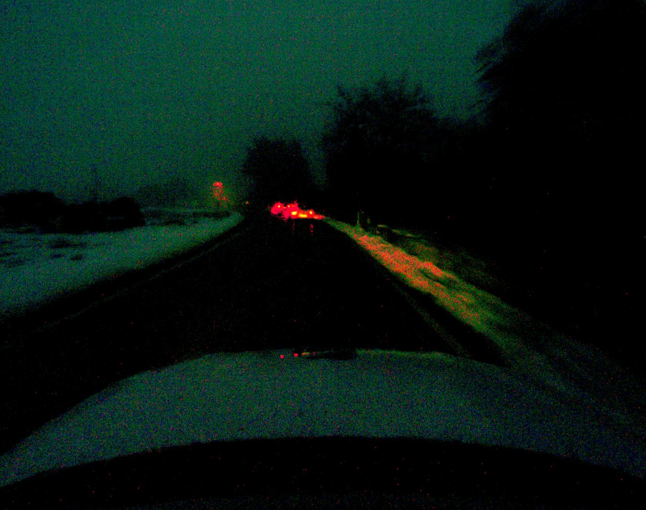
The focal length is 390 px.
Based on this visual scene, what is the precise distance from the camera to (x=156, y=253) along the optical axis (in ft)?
36.9

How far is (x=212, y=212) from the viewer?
32.8 m

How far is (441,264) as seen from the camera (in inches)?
314

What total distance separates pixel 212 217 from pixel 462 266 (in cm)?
2582

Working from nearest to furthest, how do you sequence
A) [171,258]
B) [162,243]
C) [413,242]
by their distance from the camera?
[413,242], [171,258], [162,243]

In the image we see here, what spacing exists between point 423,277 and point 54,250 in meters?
10.6

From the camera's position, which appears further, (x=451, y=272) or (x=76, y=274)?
(x=76, y=274)

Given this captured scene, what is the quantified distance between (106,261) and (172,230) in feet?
30.1

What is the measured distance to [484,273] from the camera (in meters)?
6.13

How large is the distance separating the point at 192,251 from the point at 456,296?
9.29 m

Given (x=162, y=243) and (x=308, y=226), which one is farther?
(x=308, y=226)

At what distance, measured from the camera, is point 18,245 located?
12.8 meters

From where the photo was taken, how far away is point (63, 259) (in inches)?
395

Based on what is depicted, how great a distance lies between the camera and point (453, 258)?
7.36 metres

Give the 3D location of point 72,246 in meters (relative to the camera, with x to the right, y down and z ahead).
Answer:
(-7.90, -0.29, 12.51)

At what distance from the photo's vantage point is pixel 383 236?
14071 mm

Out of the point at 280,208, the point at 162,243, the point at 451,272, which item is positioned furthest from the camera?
the point at 280,208

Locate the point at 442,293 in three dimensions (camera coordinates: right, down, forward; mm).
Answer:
(1819, 545, 6075)

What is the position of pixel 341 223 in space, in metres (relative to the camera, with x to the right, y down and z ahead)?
(1.17, -1.89, 23.41)

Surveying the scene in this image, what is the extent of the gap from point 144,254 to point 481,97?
9610 mm

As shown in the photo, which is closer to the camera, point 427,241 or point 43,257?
point 427,241

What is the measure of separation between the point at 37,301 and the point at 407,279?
6.08 metres

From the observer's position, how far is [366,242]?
526 inches
